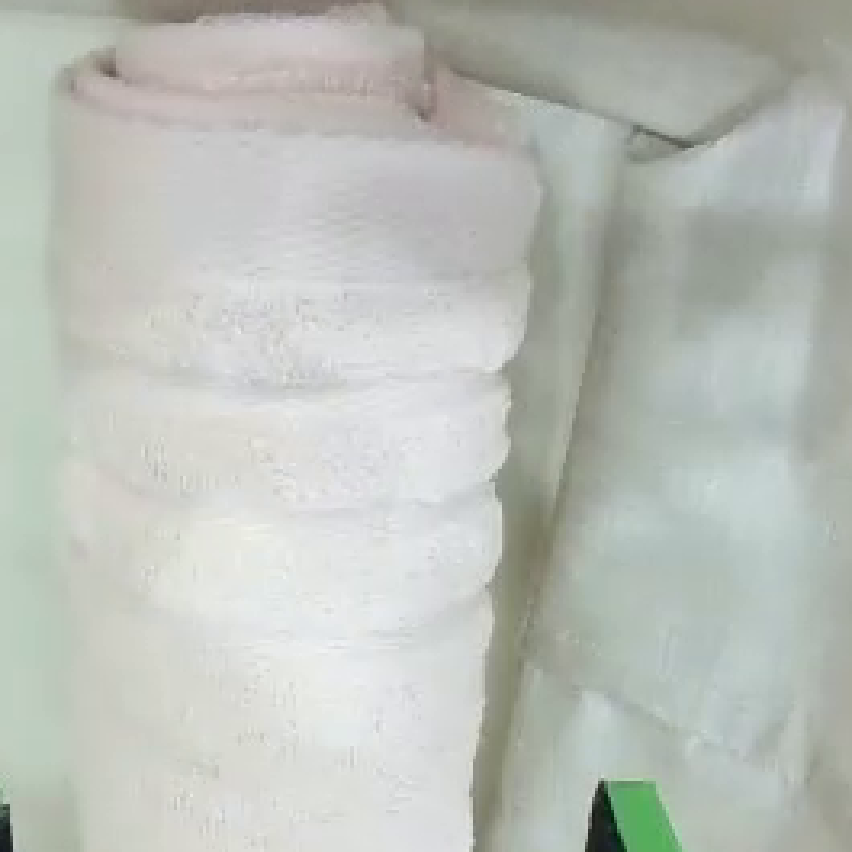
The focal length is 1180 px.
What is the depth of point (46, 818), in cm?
25.7
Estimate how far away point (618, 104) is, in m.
0.204
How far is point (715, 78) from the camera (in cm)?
18.9
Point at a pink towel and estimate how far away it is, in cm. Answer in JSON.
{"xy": [294, 551], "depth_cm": 17.5}
